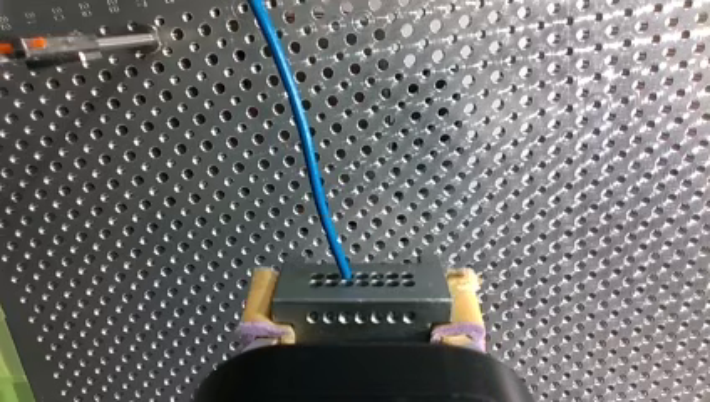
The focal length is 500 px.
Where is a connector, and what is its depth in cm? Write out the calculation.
Location: (360, 290)
Edge pixels: (270, 307), (449, 296)
Span in the image = sqrt((449 - 270)^2 + (307 - 296)^2) = 179 px
Physical span ≈ 4.0 cm
Depth = focal length * physical span / span in the image = 500 * 4.0 / 179 = 11.2 cm
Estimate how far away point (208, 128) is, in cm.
37.9
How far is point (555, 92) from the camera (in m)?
0.368
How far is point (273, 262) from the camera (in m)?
0.419
